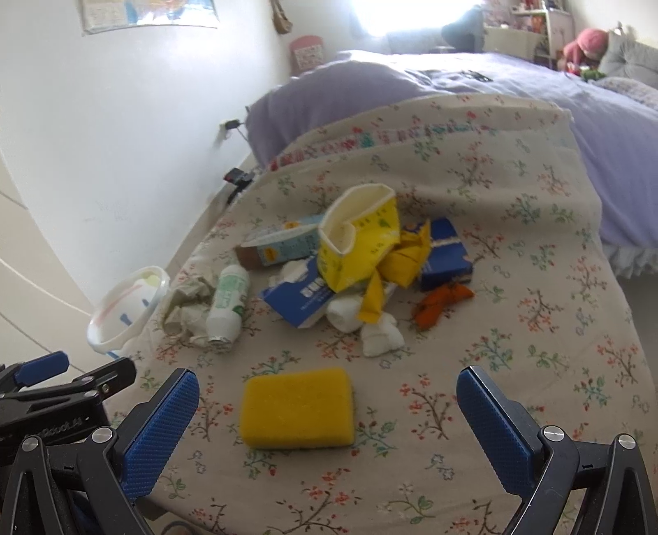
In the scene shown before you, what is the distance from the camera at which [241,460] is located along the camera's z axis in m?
0.200

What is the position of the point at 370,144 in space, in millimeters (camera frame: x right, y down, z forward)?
(51, -184, 338)

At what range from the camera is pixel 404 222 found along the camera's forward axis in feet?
1.113

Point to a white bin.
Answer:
(128, 307)

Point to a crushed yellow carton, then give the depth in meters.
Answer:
[362, 239], 0.277 meters

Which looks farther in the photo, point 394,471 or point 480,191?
point 480,191

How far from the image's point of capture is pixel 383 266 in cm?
28.4

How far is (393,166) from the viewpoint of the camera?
1.087ft

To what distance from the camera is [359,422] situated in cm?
21.6

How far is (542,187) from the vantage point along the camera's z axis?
295 millimetres

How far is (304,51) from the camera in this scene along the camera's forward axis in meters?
2.241

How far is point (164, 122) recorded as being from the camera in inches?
29.86

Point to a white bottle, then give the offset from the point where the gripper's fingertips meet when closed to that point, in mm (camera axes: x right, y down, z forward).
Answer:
(228, 305), offset (-132, 0, 183)

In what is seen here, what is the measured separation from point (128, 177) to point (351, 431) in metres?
0.919

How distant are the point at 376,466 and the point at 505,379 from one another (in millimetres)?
147

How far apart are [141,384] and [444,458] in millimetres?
387

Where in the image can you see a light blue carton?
(280,243)

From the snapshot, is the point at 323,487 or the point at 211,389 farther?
the point at 211,389

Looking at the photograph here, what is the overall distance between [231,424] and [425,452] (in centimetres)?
19.2

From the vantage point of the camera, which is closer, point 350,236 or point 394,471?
point 394,471

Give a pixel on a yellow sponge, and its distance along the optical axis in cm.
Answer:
(298, 408), 19.8 cm

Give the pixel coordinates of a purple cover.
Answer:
[404,84]

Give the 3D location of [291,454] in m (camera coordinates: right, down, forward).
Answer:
(-0.038, 0.164, 0.201)
